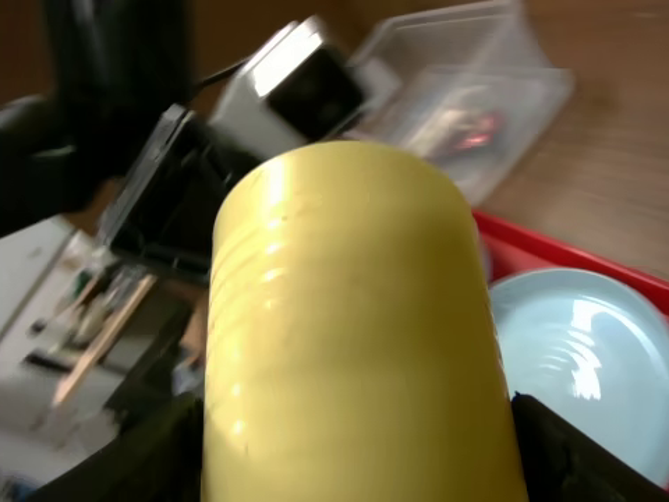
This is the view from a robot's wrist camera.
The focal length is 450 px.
Depth reading at the spot at pixel <85, 261>? No need to be exact.
It's 2.3 m away.
Tell which is farther away: the spot at pixel <361, 437> or the spot at pixel <140, 287>.
That would be the spot at pixel <140, 287>.
Depth to the spot at pixel <116, 356>, please. No need to be exact.
About 2.3 m.
From where this photo was taken, how far away is the spot at pixel <73, 267>? No need to be exact.
2.3 m.
Is the spot at pixel <513, 477> at a shallower depth than the spot at pixel <165, 88>? Answer yes or no.
yes
What is the true 3D distance from the spot at pixel <361, 437> to the spot at pixel <73, 267>? No need to be exact.
~2.6 m
